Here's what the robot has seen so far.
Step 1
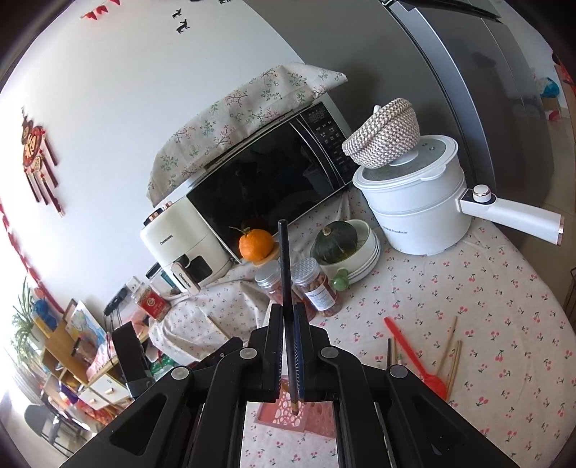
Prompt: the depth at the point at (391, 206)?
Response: Roughly 35.3 centimetres from the viewpoint.

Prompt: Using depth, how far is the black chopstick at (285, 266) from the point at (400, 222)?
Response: I get 31.3 centimetres.

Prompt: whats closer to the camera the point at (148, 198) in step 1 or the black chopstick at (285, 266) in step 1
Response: It's the black chopstick at (285, 266) in step 1.

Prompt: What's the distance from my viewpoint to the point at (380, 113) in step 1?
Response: About 29.4 centimetres from the camera.

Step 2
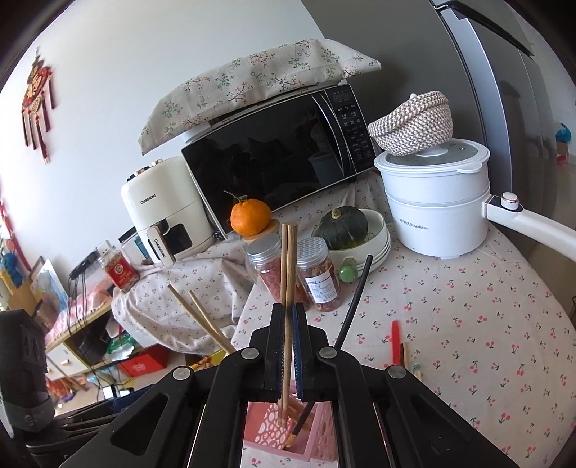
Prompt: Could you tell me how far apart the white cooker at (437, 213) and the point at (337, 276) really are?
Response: Roughly 19.7 centimetres.

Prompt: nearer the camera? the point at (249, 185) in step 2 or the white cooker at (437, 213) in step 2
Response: That would be the white cooker at (437, 213) in step 2.

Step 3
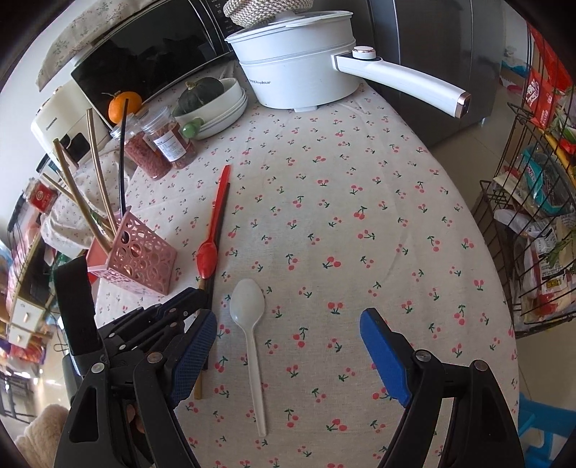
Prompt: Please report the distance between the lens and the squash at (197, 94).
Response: Estimated at 31.4 centimetres.

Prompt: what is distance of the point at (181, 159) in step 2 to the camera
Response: The camera is 53.8 centimetres from the point at (181, 159) in step 2.

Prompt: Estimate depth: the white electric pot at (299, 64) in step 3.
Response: Roughly 25.1 centimetres.

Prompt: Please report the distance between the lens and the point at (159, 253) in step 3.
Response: About 24.5 centimetres.

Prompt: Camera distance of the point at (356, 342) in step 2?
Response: Somewhere near 29.6 centimetres.

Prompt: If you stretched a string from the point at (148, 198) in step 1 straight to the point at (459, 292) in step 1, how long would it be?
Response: They're about 67.6 centimetres apart.

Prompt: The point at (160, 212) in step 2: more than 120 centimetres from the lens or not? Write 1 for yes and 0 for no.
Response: 0

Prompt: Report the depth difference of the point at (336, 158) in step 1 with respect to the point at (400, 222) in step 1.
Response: I'd say 19.1 centimetres.

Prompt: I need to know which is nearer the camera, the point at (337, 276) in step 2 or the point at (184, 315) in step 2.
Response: The point at (337, 276) in step 2, I think.

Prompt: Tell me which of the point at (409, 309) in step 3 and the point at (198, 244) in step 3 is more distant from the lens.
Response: That would be the point at (198, 244) in step 3.

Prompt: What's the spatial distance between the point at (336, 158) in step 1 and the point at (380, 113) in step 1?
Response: Straight line: 26.2 centimetres.

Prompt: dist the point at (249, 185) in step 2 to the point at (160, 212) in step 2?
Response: About 25.9 centimetres, straight-line.

